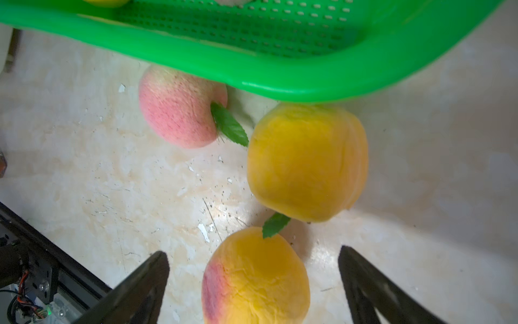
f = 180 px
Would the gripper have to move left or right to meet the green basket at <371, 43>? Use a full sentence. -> Measured against the claw, the green basket at <371, 43> lies right.
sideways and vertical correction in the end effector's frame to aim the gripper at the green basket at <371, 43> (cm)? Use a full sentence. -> The alignment correction needed for the green basket at <371, 43> in the tool frame is 4.4 centimeters right and 9.3 centimeters up.
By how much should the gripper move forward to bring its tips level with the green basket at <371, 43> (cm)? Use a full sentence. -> Along the tool axis, the green basket at <371, 43> sits beyond the tool tip by 1.6 centimeters.
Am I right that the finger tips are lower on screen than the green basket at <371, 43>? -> Yes.
